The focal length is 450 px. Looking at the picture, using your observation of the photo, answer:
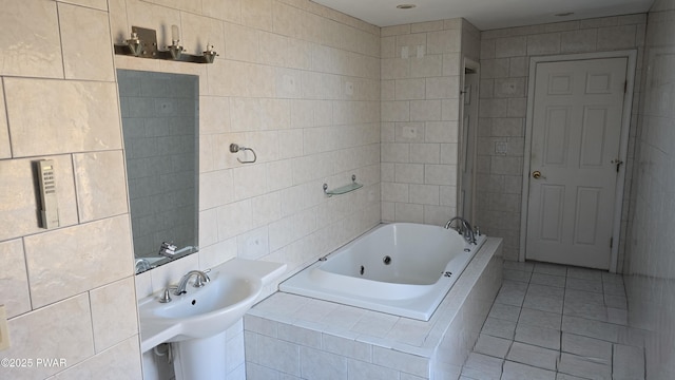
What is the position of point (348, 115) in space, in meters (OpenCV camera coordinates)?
(0.09, -0.61, 3.70)

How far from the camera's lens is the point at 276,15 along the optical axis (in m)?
2.77

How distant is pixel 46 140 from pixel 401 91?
3.40 meters

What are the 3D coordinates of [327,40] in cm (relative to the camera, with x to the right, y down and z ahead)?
(-7, -111, 332)

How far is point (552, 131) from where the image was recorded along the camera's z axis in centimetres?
450

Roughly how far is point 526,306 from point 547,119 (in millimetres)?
1899

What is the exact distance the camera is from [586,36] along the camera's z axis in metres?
4.22

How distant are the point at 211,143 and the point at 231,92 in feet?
1.03

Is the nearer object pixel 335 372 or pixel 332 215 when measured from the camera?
pixel 335 372

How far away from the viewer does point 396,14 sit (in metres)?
3.61

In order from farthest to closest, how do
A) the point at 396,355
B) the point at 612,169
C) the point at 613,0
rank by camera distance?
the point at 612,169 > the point at 613,0 > the point at 396,355

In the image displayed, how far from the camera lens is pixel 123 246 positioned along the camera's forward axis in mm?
1294

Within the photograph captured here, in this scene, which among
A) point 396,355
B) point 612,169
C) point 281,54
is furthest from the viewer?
point 612,169

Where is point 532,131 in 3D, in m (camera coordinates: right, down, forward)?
(1.98, -0.60, 4.57)

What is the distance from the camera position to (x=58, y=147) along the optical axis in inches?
44.2

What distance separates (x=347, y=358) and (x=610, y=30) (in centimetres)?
383

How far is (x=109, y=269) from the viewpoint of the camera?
1.26 meters

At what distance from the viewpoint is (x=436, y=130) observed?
13.3 feet

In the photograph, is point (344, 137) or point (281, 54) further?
point (344, 137)

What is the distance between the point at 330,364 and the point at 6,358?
160 cm

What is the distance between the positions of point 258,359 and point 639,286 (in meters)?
2.54

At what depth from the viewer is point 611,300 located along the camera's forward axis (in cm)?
385

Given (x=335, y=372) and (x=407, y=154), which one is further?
(x=407, y=154)
